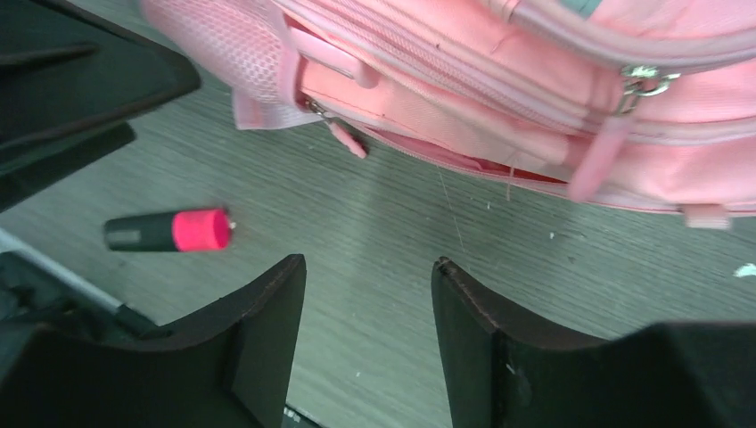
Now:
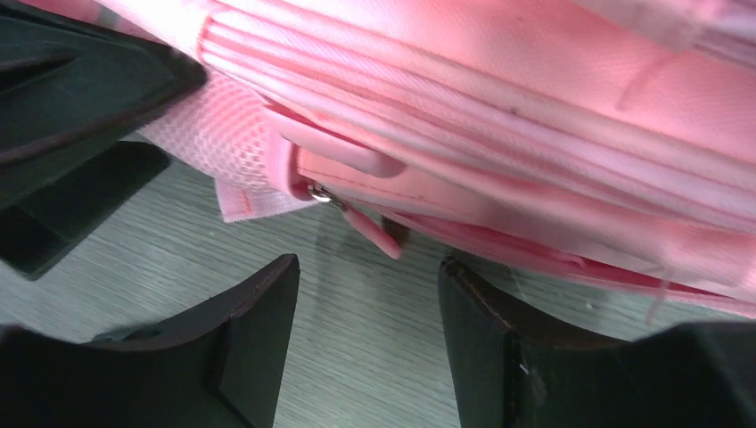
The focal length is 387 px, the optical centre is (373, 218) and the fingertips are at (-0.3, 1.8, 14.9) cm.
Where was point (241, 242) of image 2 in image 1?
[245, 150]
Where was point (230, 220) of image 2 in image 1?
[242, 128]
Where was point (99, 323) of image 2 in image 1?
[110, 212]
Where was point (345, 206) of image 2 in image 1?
[331, 120]
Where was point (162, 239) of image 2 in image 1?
[178, 144]
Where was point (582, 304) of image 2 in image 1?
[484, 206]
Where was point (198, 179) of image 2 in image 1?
[216, 98]
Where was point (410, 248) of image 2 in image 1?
[374, 154]
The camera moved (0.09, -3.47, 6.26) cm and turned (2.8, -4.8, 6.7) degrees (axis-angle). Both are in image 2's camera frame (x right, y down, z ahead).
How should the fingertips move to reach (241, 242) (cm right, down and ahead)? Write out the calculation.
Same point in image 1: (245, 150)
Lens distortion: small
Corrected for the turn = (245, 150) rotated by (-2.8, 4.8, -6.7) degrees = (275, 184)
Shift in y = 184 − 242 = -58 px
Pixels from centre = 184 − 218 = -34 px
Depth = (focal length × move down − pixels from centre × move ahead) ÷ shift = (387 × (-3.47) − (-34) × 6.26) ÷ (-58) = (-1342.89 − (-212.84)) ÷ (-58) = -1130.05 ÷ (-58) = 19.5 cm
Right of the camera = (x − centre x) × depth ÷ focal length = (241 − 373) × 19.5 ÷ 387 = -6.7 cm
Down from the camera = (y − centre y) × depth ÷ focal length = (242 − 218) × 19.5 ÷ 387 = 1.2 cm
From the fingertips = (right, down, depth) − fingertips = (-6.7, 1.2, 19.5) − (-0.3, 1.8, 14.9) = (-6.4, -0.6, 4.6) cm
If I closed now, would that point be between the fingertips? no
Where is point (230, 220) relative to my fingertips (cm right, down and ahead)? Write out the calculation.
Same point in image 1: (242, 128)
Lens distortion: small
Corrected for the turn = (242, 128) rotated by (-2.8, 4.8, -6.7) degrees = (270, 163)
Shift in y = 163 − 220 = -57 px
Pixels from centre = 163 − 218 = -55 px
Depth = (focal length × move down − pixels from centre × move ahead) ÷ shift = (387 × (-3.47) − (-55) × 6.26) ÷ (-57) = (-1342.89 − (-344.3)) ÷ (-57) = -998.59 ÷ (-57) = 17.5 cm
Right of the camera = (x − centre x) × depth ÷ focal length = (230 − 373) × 17.5 ÷ 387 = -6.5 cm
Down from the camera = (y − centre y) × depth ÷ focal length = (220 − 218) × 17.5 ÷ 387 = 0.1 cm
From the fingertips = (right, down, depth) − fingertips = (-6.5, 0.1, 17.5) − (-0.3, 1.8, 14.9) = (-6.2, -1.7, 2.6) cm
If I closed now, would that point be between the fingertips? no
